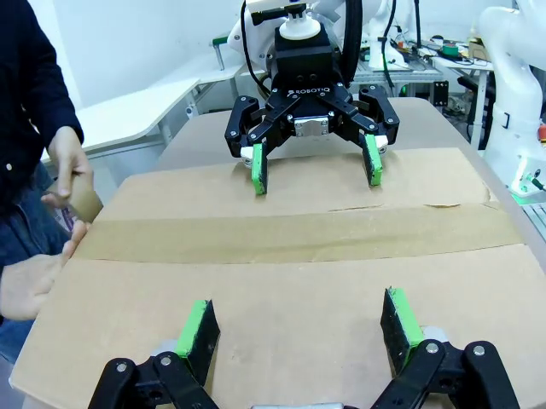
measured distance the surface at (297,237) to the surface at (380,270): 61mm
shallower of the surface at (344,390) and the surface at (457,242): the surface at (344,390)
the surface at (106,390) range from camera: 80mm
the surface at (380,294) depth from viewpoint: 159mm
